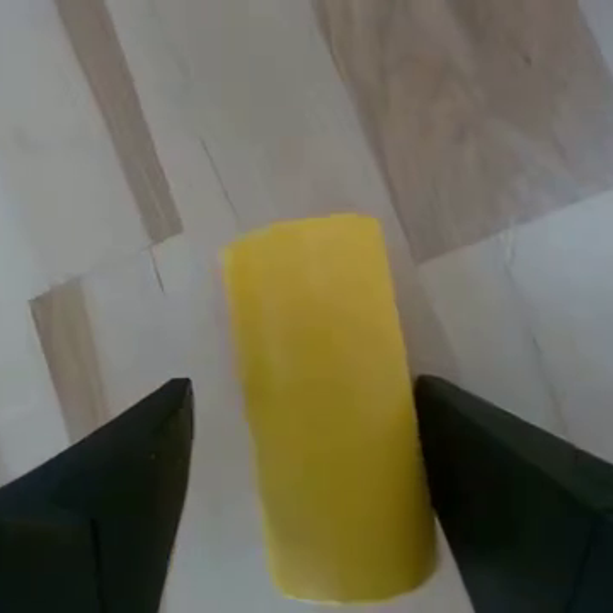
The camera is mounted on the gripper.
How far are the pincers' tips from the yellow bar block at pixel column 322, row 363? 1.0 in
